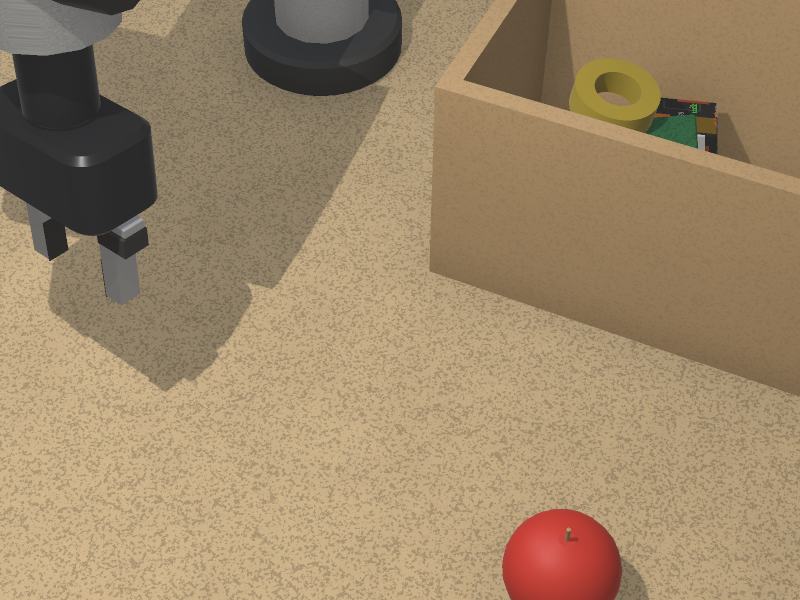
How far back from the lens is the spot at (610,548)? A rough figure will do.
76 cm
Estimate how far the spot at (618,247) lies from the spot at (442,90) in the physical scene. A rough figure will do.
15 cm
The spot at (661,331) — depth? A rough figure will do.
91 cm
Compare the depth of the spot at (569,528) and the spot at (599,463). Which is farther?
the spot at (599,463)
Estimate the extra distance from the camera to the spot at (618,247) compared with the spot at (611,582). A rough figure will do.
12 cm
How far into the scene is the spot at (442,90), counting from the camera? A rough figure will do.
85 cm
